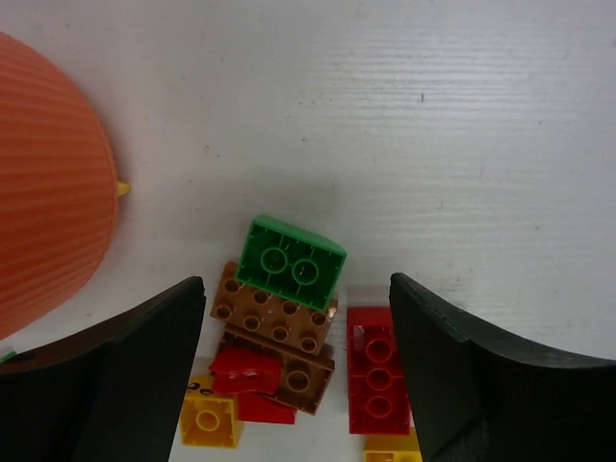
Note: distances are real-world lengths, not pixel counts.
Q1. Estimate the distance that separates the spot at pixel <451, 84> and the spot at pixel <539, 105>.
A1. 0.042 meters.

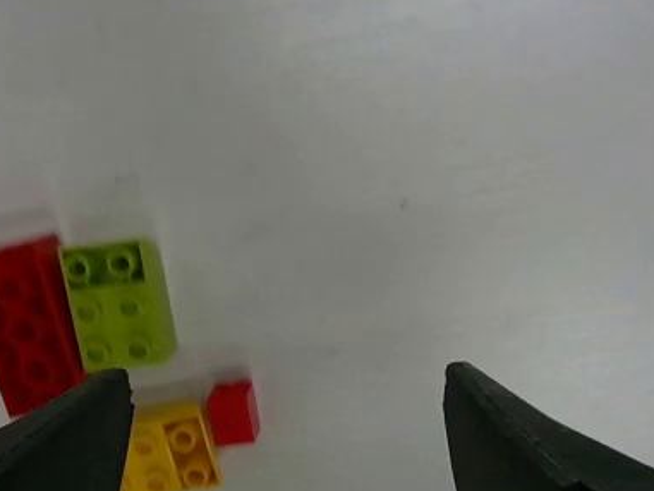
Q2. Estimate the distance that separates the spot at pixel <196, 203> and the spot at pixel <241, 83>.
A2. 0.047 meters.

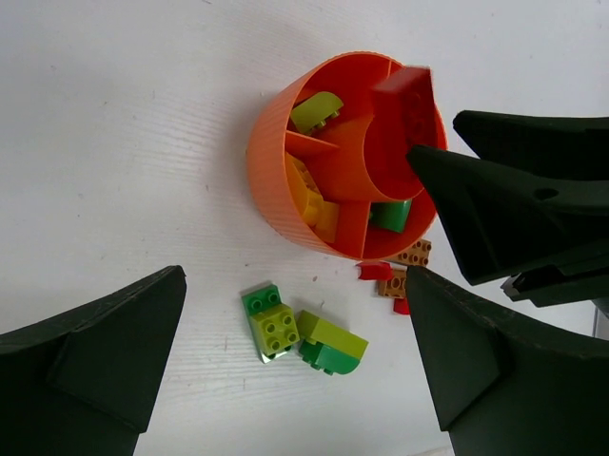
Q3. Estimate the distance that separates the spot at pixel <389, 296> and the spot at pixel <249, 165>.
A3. 0.205 meters.

